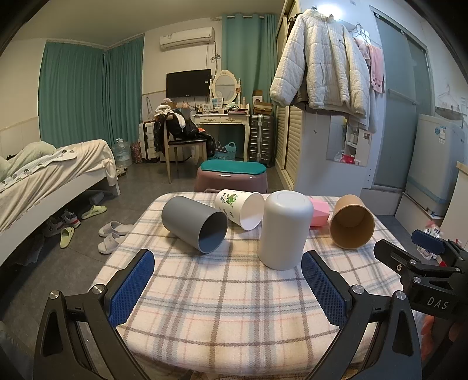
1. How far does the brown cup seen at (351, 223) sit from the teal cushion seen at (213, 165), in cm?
~66.1 cm
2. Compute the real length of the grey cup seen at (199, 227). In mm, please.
~116 mm
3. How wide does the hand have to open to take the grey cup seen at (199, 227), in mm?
~66 mm
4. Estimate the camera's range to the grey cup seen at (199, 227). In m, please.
~0.247 m
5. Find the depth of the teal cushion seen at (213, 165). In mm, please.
~845 mm
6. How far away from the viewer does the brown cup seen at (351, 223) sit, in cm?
~31.3 cm
